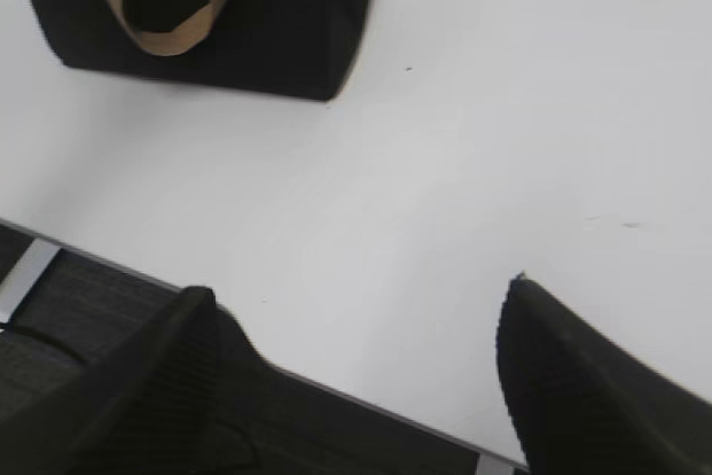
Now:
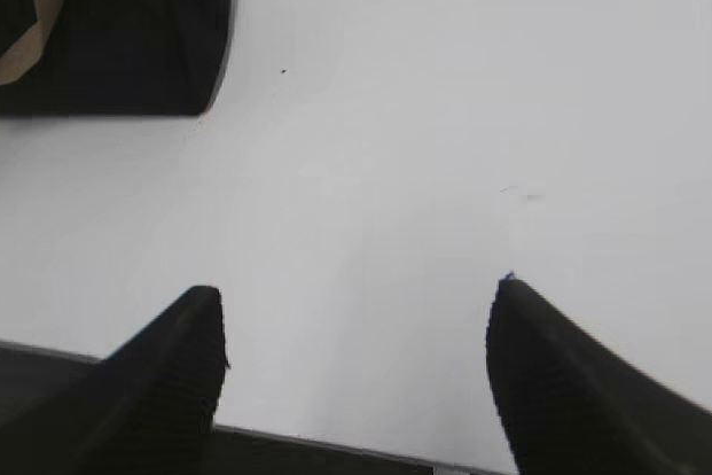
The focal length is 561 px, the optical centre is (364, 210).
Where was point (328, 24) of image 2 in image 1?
[458, 27]
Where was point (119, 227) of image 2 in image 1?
[249, 193]
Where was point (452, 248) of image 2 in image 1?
[544, 261]
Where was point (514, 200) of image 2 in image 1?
[615, 224]
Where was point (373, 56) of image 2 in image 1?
[496, 63]
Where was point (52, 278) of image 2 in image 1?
[190, 227]
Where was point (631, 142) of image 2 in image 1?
out of view
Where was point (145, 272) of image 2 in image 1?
[265, 235]
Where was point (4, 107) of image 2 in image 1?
[167, 73]
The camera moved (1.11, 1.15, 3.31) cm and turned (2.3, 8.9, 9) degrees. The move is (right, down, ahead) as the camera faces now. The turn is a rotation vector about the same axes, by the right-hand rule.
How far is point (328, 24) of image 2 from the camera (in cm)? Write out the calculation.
In image 1: (458, 27)
Lens distortion: small
Without the rotation = (458, 27) rotated by (-2.3, -8.9, -9) degrees = (342, 48)
Shift in y = 48 - 24 = 24 px
Pixels from centre = 48 - 210 = -162 px
Depth = (focal length · move down - pixels from centre · move ahead) / shift = (561 · 1.15 - (-162) · 3.31) / 24 = (645.15 - (-536.22)) / 24 = 1181.37 / 24 = 49.2 cm
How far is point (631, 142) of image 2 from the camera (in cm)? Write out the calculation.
In image 1: out of view, so can't triangulate
Depth ≈ 43.7 cm
